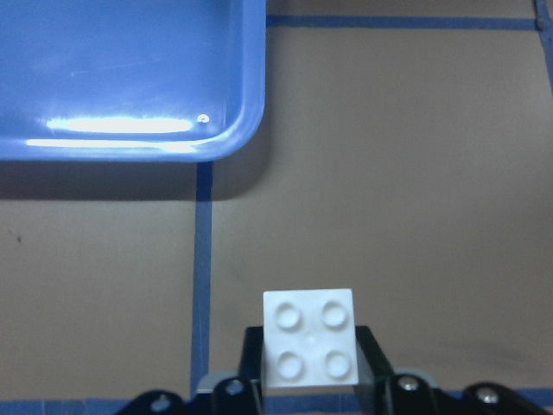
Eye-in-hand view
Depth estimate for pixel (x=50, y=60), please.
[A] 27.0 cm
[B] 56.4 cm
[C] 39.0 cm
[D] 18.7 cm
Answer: [A]
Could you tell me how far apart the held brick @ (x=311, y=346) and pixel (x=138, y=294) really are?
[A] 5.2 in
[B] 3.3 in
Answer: [A]
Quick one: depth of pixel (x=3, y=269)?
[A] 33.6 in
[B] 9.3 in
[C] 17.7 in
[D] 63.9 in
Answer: [B]
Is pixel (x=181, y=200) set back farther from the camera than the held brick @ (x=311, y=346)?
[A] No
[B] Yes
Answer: [B]
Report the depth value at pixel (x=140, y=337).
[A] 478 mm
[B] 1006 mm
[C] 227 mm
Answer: [C]
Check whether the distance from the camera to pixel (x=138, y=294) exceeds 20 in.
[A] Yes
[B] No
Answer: [B]
